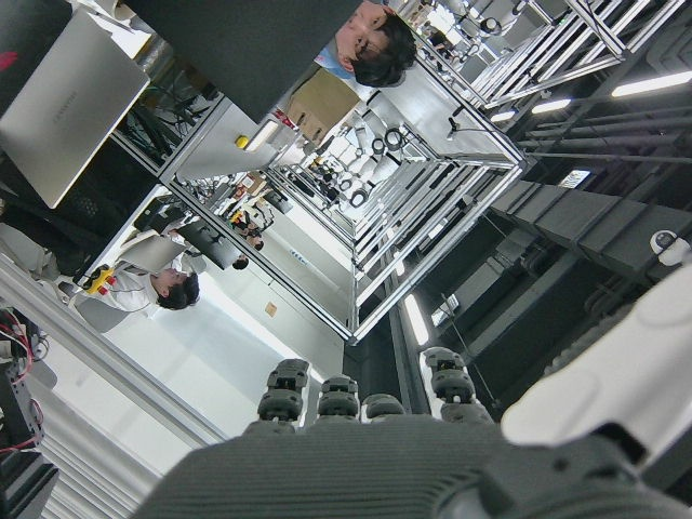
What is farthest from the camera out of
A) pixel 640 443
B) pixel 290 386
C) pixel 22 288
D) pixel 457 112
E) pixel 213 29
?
pixel 457 112

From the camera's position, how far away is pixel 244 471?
9.2 centimetres

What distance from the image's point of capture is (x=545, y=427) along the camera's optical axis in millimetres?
78

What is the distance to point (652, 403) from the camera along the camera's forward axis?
74mm

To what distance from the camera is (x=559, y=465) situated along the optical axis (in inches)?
2.87

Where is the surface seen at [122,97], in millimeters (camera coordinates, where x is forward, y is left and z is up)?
(892, 400, 295)

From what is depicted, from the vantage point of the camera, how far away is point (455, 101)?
7.197 feet

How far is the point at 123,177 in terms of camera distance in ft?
7.59

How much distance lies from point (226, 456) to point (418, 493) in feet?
0.12

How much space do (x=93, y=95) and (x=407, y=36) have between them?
806mm

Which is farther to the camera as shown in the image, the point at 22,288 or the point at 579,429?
the point at 22,288

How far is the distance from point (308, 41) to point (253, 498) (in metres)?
0.79

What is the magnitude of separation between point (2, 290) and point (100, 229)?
6.309 ft

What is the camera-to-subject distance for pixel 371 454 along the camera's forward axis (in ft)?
0.30

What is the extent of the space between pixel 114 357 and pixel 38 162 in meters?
0.49

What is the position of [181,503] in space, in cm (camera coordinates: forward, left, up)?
(9.0, 3.0, -4.3)

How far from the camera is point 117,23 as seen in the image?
104.2 centimetres

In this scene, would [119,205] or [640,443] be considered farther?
[119,205]

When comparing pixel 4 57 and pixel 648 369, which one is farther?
pixel 4 57

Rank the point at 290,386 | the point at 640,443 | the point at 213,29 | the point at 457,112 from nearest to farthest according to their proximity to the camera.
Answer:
the point at 640,443 < the point at 290,386 < the point at 213,29 < the point at 457,112

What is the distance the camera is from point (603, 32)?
83.52 inches

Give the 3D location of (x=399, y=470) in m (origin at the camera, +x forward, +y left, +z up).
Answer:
(0.087, -0.009, -0.036)

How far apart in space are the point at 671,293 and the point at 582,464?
0.105ft
